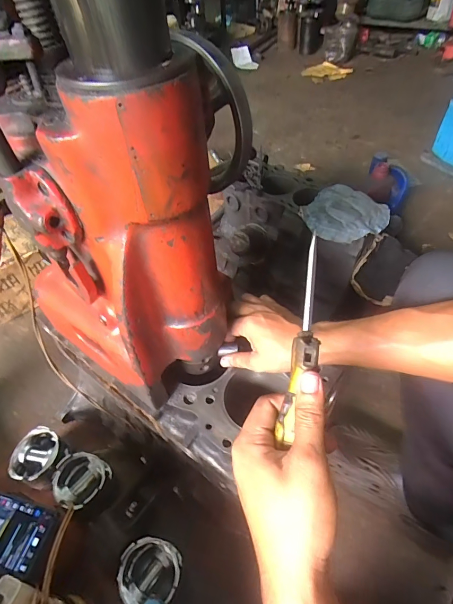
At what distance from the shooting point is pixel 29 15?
224 millimetres

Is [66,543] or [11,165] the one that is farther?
[66,543]

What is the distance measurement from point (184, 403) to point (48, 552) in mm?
260

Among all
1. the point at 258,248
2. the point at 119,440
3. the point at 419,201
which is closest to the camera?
the point at 119,440

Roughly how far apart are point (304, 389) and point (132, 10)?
9.88 inches

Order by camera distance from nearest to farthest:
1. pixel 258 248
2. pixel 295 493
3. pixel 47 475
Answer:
1. pixel 295 493
2. pixel 47 475
3. pixel 258 248

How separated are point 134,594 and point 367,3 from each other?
8.894 ft

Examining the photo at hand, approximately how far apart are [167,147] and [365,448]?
2.013ft

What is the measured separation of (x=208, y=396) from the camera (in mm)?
457

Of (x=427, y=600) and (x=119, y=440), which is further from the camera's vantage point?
(x=119, y=440)

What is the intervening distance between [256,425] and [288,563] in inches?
3.34

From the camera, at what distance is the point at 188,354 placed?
409 millimetres

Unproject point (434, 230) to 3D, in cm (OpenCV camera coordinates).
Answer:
(65.0, -22.5, 107.4)

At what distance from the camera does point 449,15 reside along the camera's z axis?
1.870 m

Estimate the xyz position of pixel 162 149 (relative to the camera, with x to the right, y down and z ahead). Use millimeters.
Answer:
(-42, -99, 224)

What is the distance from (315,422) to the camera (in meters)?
0.232

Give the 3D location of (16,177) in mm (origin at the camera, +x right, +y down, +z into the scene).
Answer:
(-155, -92, 254)

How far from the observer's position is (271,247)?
848mm

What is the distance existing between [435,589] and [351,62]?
2.399m

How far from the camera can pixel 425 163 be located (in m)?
1.346

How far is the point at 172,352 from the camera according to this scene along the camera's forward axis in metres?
0.402

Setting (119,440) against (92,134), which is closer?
(92,134)

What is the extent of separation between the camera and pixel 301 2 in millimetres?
2046
